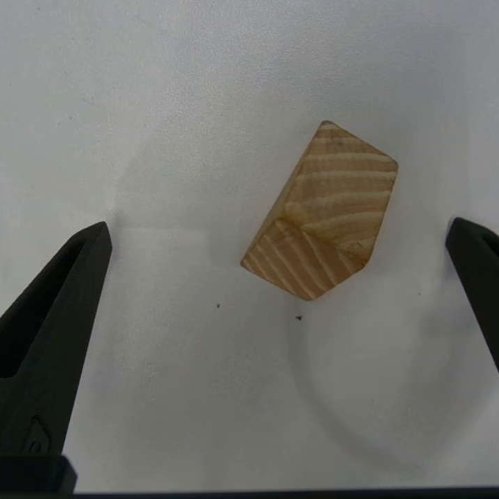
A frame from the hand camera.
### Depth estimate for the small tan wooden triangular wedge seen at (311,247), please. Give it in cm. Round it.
roughly 11 cm

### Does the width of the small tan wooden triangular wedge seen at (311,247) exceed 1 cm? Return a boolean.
true

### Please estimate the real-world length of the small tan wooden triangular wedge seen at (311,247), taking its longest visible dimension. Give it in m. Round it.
roughly 0.05 m

